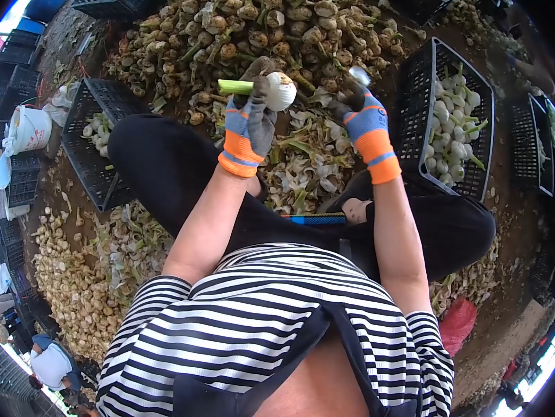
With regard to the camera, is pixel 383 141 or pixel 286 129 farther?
pixel 286 129

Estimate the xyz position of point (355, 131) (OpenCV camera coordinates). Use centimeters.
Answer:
(11.5, -11.3, 28.2)

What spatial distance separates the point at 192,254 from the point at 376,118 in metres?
0.34

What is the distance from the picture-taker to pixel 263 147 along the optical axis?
0.963ft

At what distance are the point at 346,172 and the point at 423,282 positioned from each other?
425 mm

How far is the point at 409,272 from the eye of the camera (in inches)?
10.97

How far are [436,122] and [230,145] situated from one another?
57.7 cm

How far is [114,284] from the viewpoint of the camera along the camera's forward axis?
2.184 ft

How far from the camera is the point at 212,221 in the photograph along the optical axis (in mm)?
304

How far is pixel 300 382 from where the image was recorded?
131 millimetres

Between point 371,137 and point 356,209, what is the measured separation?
0.28 meters

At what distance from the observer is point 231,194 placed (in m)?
0.31

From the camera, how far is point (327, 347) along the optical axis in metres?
0.17

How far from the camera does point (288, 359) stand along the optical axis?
0.421 feet

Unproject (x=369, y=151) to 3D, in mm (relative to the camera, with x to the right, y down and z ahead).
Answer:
(133, -83, 281)

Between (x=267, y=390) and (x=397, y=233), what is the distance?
0.923 feet

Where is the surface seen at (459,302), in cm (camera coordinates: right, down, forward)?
(83.2, 41.0, 62.5)

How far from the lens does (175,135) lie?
0.29 metres

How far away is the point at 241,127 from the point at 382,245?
10.99 inches
